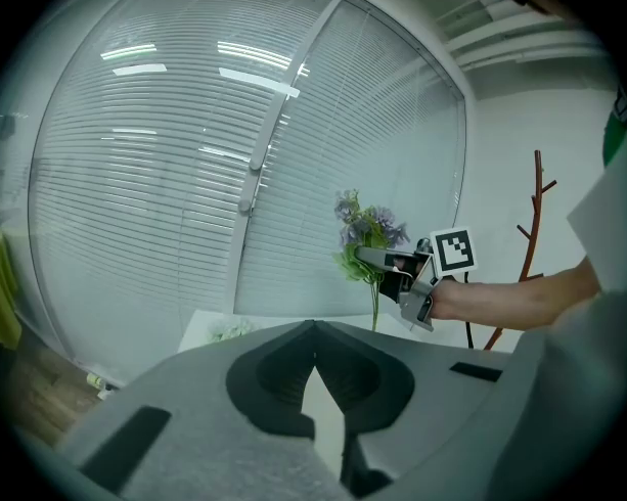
- The spot at pixel (326, 164) is how far from the camera (m)?
- 0.429m.
- Length of the straight line joining the spot at pixel (276, 136) and the spot at pixel (218, 308) (m)?
- 0.535m.
- Is the spot at pixel (245, 120) or is the spot at pixel (397, 162) the farther one from the camera?
- The spot at pixel (397, 162).
- Let me know the depth of the spot at pixel (272, 129). [m]
- 0.338m.
- Depth order question: does the spot at pixel (276, 136) come after the spot at pixel (218, 308) going away from the camera? Answer yes or no.
- No.
- Estimate how far from the lens the spot at pixel (288, 172) is. [m]
- 0.400m.
